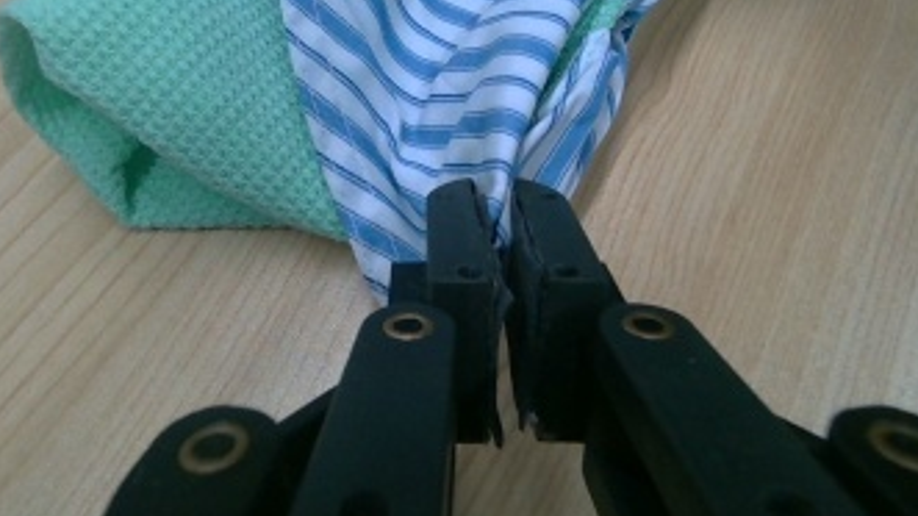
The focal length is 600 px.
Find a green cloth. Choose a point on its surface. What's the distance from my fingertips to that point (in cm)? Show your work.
Where the fingertips would meet: at (481, 208), depth ≈ 11.2 cm
Green cloth: at (159, 73), depth ≈ 11.1 cm
Ahead = object depth - fingertip depth = 11.1 - 11.2 = -0.1 cm
Right of the fingertips ≈ -5.9 cm
Down from the fingertips ≈ -2.5 cm
Distance = √(ahead² + right² + down²) = √((-0.1)² + (-5.9)² + (-2.5)²) = 6.4 cm
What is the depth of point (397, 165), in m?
0.116
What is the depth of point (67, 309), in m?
0.125
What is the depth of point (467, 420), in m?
0.079
